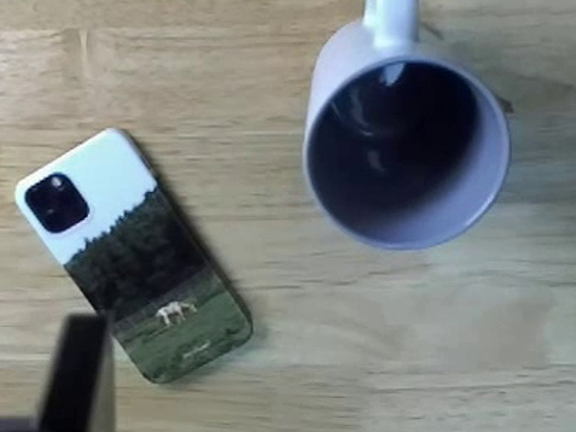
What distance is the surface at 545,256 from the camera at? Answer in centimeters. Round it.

59 cm, roughly.

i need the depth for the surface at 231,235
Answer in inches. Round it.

The depth is 23 in.

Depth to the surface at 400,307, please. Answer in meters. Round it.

0.60 m from the camera.

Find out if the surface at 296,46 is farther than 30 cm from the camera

yes

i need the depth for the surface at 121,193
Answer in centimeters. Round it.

57 cm or so.

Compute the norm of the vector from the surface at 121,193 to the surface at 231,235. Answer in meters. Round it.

Around 0.07 m.

